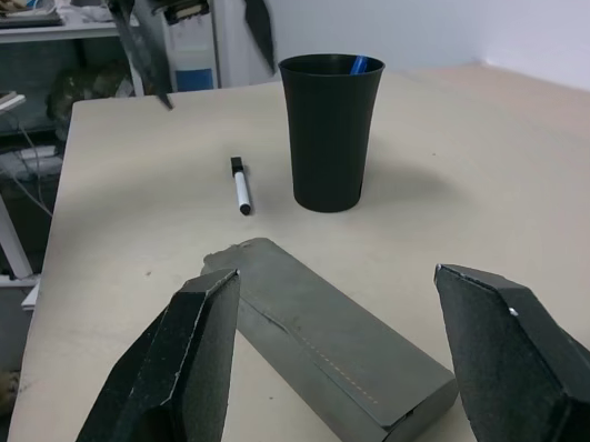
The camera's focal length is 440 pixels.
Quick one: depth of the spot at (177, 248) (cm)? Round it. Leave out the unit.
32
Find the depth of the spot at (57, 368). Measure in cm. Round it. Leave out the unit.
22
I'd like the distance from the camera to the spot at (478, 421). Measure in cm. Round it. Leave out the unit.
8
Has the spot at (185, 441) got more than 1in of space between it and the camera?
yes
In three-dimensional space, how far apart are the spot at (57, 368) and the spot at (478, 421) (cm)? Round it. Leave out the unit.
22
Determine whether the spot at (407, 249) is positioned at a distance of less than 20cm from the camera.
no
